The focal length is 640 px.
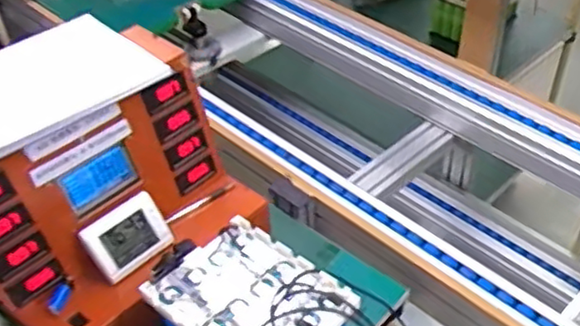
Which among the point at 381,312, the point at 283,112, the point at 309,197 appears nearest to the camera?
the point at 381,312

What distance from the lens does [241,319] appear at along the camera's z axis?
2.623 ft

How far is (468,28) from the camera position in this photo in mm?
1364

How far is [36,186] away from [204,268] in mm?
238

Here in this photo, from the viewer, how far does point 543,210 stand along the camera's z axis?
81.39 inches

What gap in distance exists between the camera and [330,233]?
1.147 metres

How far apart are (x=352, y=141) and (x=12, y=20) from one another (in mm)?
925

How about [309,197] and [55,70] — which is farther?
[309,197]

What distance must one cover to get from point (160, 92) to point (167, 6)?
84.7cm

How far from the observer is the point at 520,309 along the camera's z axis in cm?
94.2

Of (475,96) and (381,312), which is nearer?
(381,312)

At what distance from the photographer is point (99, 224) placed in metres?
0.919

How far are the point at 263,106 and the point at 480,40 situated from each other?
69.6 cm

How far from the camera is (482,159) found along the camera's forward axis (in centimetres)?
188.0

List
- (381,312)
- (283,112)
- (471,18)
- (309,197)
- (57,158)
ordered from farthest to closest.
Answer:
(283,112) → (471,18) → (309,197) → (381,312) → (57,158)

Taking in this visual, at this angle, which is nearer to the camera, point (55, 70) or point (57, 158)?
point (57, 158)

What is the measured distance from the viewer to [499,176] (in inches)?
76.05

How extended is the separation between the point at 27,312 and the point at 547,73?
1554mm

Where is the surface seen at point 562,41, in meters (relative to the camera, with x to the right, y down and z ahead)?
(0.774, -0.346, 1.784)

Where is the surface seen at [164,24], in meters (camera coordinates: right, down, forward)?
(-0.317, -0.353, 1.775)

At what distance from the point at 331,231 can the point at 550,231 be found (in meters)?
1.246

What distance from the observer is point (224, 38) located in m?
1.742

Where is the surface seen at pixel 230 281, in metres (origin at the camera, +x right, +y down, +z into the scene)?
(-0.077, 0.159, 0.853)
